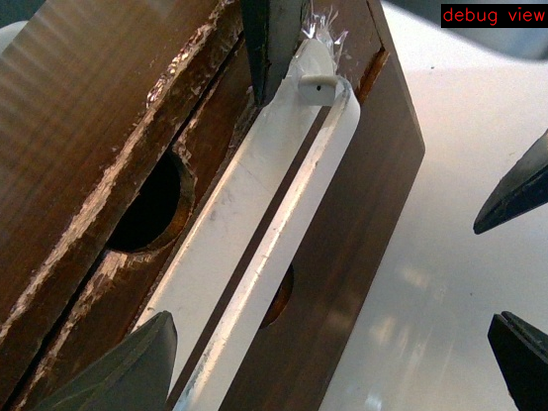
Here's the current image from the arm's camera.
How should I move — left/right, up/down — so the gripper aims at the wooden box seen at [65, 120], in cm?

left by 9.0 centimeters, up by 3.7 centimeters

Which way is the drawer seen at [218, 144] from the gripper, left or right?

left

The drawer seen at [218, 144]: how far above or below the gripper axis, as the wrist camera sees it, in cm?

up by 2.6 centimeters

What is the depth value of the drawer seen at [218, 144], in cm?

roughly 15.2 centimeters

